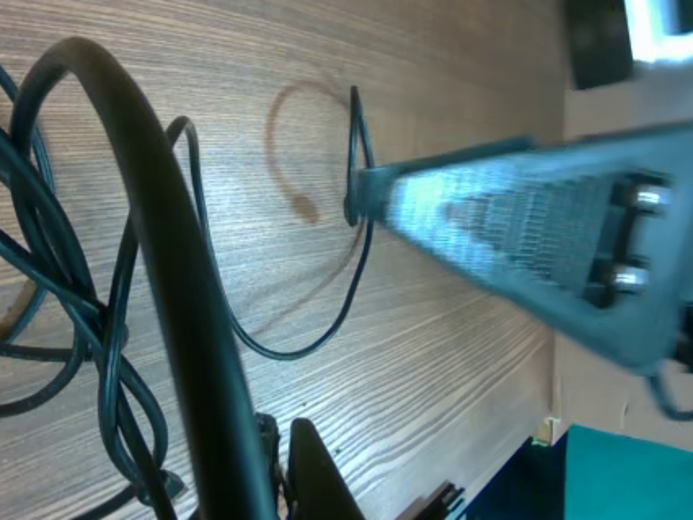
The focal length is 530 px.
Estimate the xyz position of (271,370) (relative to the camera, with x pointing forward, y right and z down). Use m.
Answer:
(0.399, -0.058, 0.084)

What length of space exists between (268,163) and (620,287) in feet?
0.902

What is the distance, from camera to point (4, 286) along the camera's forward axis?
241mm

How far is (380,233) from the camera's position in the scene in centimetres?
49.9

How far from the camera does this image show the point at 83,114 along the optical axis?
26.6 cm

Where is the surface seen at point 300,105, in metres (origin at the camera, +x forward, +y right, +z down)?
(0.399, -0.036, -0.118)

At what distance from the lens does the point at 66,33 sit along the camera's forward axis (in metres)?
0.255

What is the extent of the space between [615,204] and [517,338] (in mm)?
706

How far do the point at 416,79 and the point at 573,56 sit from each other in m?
0.340

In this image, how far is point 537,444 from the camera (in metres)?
0.989

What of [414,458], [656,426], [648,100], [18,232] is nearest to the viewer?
[18,232]

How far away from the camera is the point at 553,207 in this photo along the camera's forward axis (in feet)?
0.476

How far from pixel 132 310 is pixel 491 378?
0.568 meters

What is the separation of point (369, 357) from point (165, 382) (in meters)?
0.226

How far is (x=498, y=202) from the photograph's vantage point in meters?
0.145

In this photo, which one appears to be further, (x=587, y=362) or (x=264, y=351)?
(x=587, y=362)

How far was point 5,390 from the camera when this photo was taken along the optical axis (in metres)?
0.246

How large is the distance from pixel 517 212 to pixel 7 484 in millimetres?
272

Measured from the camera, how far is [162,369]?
31.9 centimetres

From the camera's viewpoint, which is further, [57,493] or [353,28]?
[353,28]

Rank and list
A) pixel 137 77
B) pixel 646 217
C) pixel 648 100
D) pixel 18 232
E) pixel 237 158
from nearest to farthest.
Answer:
pixel 646 217 < pixel 18 232 < pixel 137 77 < pixel 237 158 < pixel 648 100

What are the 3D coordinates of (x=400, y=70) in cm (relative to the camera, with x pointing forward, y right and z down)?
(50.3, 4.9, -17.8)

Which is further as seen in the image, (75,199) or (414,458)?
(414,458)
